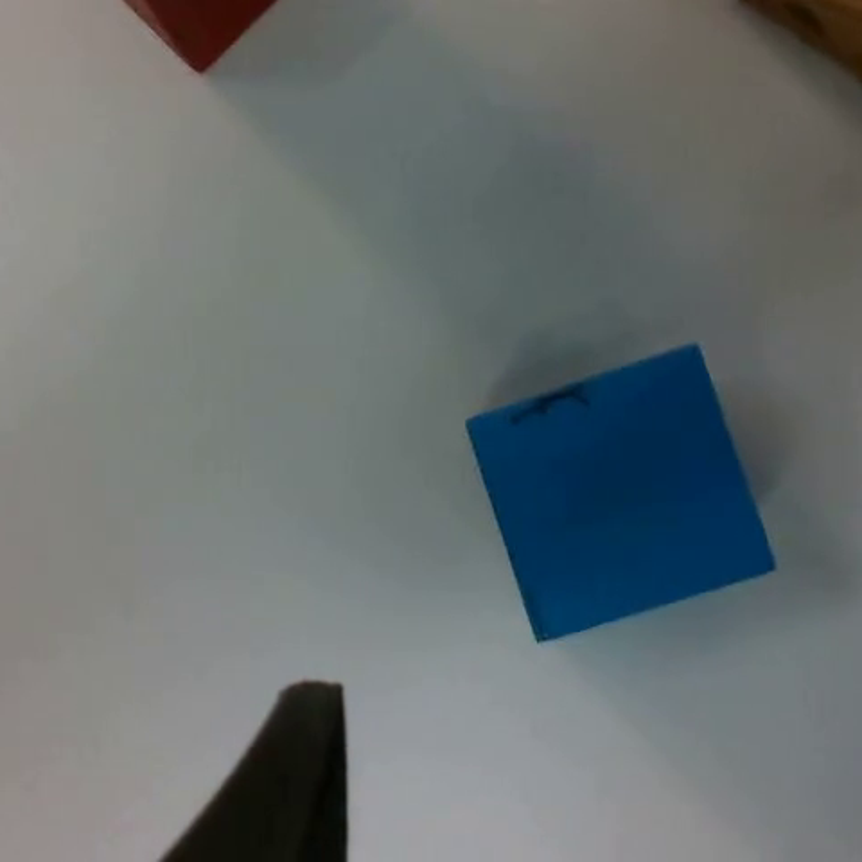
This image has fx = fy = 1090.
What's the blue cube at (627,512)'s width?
Edge to edge, the blue cube at (627,512) spans 49 mm.
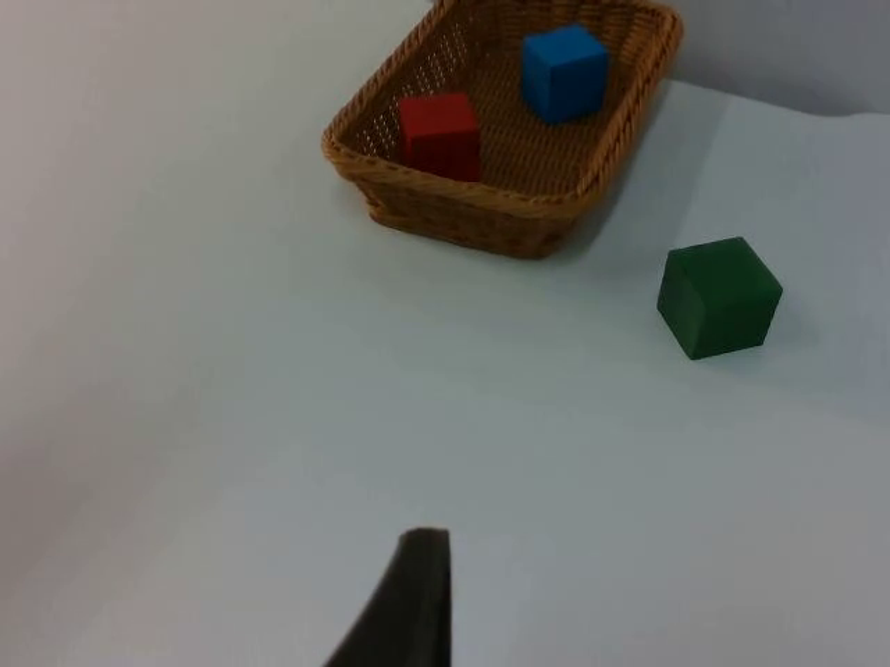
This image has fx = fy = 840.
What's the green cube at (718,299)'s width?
Edge to edge, the green cube at (718,299) spans 73 mm.
